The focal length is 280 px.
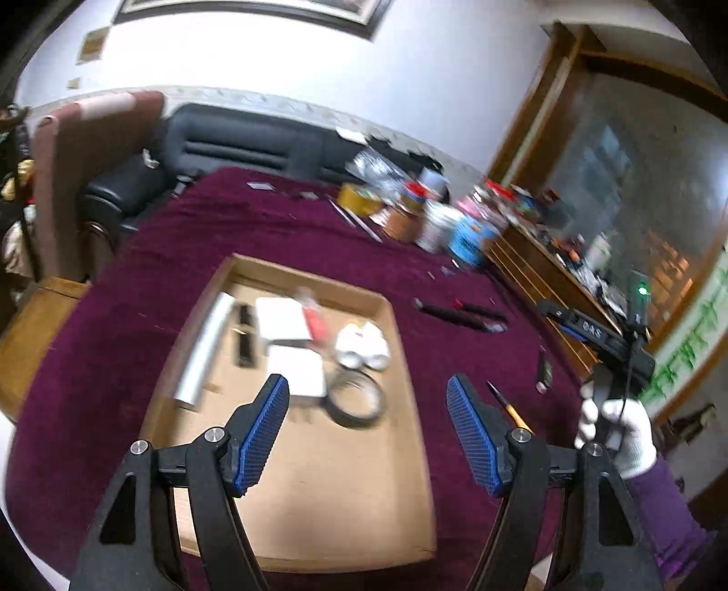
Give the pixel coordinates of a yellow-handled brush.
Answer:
(508,407)

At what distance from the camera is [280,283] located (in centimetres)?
32.1

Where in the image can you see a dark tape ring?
(357,400)

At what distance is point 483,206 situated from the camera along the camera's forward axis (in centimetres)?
57.7

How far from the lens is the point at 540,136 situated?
1177mm

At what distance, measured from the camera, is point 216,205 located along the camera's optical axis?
0.434 metres

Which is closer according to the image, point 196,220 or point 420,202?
point 196,220

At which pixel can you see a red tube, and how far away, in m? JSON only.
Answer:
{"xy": [314, 321], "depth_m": 0.286}

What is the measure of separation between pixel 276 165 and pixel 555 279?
58.36 inches

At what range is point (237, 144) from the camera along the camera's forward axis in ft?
3.870

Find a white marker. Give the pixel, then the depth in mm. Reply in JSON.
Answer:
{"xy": [205, 350], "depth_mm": 218}

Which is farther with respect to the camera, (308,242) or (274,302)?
(308,242)

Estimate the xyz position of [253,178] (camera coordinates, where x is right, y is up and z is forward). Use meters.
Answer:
(-0.278, 0.320, 0.604)

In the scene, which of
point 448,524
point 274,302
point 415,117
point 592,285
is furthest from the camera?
point 415,117

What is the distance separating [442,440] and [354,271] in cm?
28.7

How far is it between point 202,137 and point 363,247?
50.87 inches

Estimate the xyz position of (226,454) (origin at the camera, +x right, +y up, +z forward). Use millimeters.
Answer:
(-41, -44, 67)

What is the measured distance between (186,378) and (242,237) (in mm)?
268

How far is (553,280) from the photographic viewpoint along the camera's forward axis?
1.044 meters

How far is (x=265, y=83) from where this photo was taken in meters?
1.166

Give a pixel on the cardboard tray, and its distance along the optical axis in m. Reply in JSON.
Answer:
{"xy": [405, 409], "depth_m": 0.239}

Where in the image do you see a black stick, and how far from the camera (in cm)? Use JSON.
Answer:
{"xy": [246, 337], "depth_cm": 24.5}

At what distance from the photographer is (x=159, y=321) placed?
22.6 centimetres
